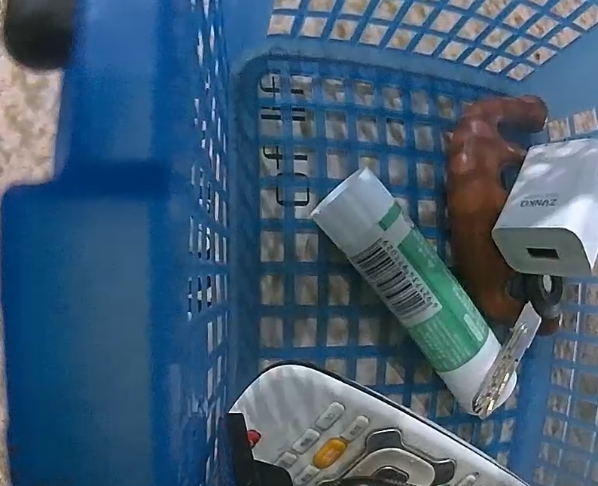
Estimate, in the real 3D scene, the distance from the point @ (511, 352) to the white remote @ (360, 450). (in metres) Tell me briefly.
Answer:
Just about 0.074m.
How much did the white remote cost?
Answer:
Can't tell from the photo.
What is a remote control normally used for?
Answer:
Operating a device from a distance.
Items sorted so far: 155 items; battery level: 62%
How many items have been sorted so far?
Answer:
So far, 155 items have been sorted.
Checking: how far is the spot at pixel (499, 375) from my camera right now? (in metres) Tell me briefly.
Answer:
Approximately 0.170m.
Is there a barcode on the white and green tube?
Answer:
Yes, there is.
